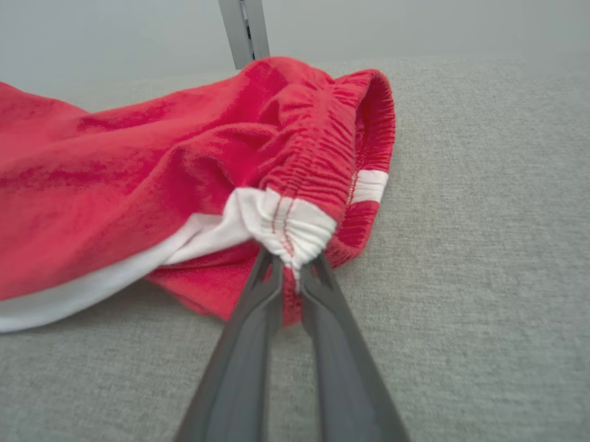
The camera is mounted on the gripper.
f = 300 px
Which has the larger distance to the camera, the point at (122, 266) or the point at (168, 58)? the point at (168, 58)
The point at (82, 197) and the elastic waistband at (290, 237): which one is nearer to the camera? the elastic waistband at (290, 237)
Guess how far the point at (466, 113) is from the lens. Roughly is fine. roughly 20 centimeters
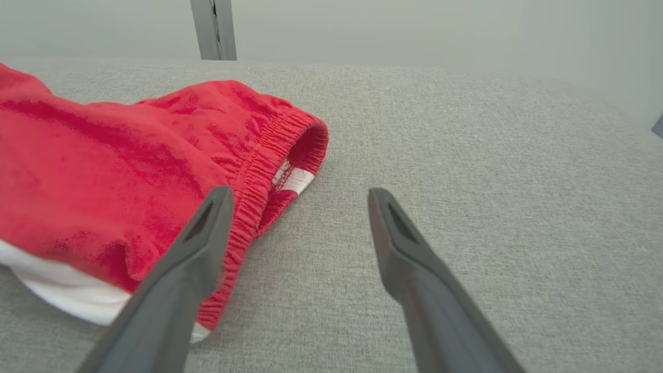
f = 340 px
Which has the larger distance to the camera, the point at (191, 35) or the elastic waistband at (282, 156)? the point at (191, 35)
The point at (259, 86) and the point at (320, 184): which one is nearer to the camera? the point at (320, 184)
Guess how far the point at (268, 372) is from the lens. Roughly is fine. roughly 14 centimeters
